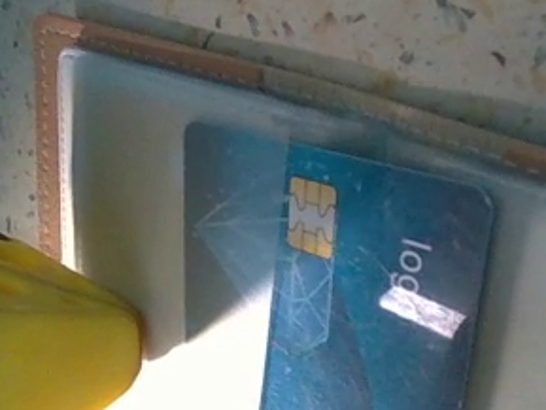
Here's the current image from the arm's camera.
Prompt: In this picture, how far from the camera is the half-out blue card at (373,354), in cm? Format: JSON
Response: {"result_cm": 10.8}

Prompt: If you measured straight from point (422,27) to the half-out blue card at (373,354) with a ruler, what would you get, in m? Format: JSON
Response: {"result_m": 0.047}

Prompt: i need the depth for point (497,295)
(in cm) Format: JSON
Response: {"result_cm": 9.4}

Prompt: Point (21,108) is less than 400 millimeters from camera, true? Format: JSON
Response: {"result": true}

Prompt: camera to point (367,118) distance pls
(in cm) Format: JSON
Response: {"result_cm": 10.8}

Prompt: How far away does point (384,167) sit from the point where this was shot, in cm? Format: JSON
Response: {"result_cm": 10.2}

